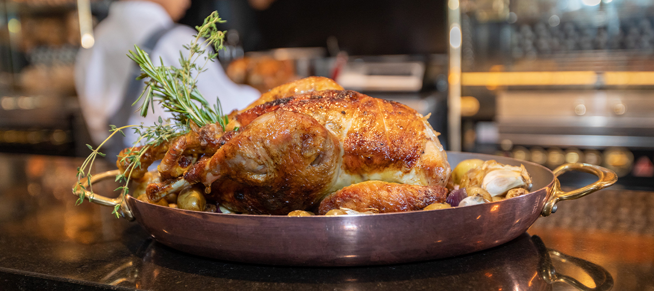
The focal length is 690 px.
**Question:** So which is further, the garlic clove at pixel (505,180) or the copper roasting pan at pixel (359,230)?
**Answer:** My answer is the garlic clove.

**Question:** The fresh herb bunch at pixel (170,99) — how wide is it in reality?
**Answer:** I'd say 114 mm.

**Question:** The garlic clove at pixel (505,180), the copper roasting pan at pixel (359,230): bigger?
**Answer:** Looks like the copper roasting pan.

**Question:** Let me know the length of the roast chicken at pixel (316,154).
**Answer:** Around 256 mm long.

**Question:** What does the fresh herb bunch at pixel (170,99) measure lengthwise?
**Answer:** I'd say 217 mm.

